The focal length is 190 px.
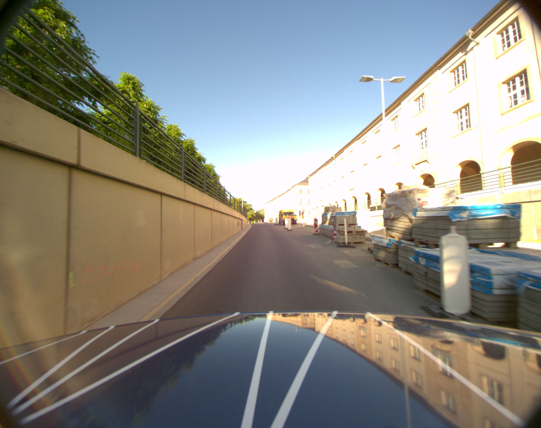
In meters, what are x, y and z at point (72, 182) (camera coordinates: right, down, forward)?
(-2.54, -0.42, 2.43)

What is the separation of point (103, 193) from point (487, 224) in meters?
6.14

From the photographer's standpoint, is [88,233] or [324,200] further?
[324,200]

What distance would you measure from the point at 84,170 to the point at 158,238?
2.08m

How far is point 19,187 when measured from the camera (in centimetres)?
192

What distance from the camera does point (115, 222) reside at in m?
3.12

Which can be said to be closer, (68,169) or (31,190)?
(31,190)

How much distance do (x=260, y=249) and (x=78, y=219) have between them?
7.26m

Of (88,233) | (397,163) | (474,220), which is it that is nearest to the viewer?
(88,233)

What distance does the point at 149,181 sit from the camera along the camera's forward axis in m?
3.88

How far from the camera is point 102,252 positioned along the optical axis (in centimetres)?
285

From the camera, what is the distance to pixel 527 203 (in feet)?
26.7

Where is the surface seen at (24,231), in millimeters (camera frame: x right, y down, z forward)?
(-2556, 153, 1969)

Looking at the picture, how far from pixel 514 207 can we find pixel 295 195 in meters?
62.7

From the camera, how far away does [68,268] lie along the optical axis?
237 cm

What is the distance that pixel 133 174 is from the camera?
342 centimetres

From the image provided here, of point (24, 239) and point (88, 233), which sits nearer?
point (24, 239)

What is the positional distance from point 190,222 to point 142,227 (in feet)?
7.54

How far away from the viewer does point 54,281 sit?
7.26 ft

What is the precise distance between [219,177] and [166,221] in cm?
3093

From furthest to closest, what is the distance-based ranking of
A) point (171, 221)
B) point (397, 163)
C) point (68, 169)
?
point (397, 163) > point (171, 221) > point (68, 169)

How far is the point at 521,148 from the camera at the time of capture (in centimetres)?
1399

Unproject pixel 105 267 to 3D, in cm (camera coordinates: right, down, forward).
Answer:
(-253, 78, 288)
